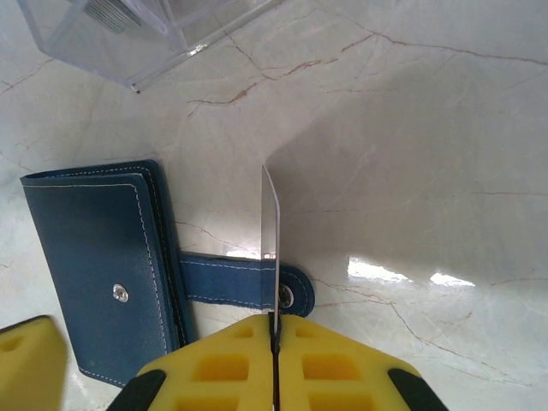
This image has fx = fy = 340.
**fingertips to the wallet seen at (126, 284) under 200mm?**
yes

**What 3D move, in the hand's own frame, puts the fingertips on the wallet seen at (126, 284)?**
left 64mm / down 22mm / forward 47mm

